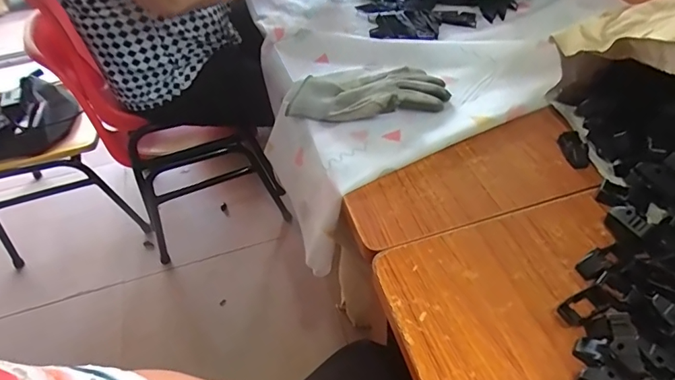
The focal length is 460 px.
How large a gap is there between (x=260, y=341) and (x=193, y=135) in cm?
47.8

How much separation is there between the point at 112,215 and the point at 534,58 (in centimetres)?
105.6

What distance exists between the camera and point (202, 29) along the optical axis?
0.923m

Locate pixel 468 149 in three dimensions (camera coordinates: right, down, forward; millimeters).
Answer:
(166, -51, 588)

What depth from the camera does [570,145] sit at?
56.1 cm

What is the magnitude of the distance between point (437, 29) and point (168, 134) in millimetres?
587

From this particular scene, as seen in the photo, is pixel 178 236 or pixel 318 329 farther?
pixel 178 236

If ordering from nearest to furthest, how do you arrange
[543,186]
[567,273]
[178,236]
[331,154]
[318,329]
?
[567,273] < [543,186] < [331,154] < [318,329] < [178,236]

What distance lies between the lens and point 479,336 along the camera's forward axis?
424 millimetres

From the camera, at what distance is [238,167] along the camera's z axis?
110.7 centimetres

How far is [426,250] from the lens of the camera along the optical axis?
49.2 centimetres

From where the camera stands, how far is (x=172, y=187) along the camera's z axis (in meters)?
1.083

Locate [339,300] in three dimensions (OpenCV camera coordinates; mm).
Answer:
(6, 257, 1084)

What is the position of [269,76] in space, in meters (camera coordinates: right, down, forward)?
(-0.119, -0.199, 0.816)

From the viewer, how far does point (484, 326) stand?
430 millimetres

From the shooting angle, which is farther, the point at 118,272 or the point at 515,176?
the point at 118,272

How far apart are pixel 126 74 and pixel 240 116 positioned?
0.236 m

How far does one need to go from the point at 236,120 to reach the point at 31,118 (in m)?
0.520

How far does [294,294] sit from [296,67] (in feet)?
1.783

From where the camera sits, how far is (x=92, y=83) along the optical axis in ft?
3.379

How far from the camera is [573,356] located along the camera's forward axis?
405mm

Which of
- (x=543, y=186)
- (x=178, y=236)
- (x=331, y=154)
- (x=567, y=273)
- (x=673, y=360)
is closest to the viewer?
(x=673, y=360)

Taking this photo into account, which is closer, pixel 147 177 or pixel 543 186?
pixel 543 186
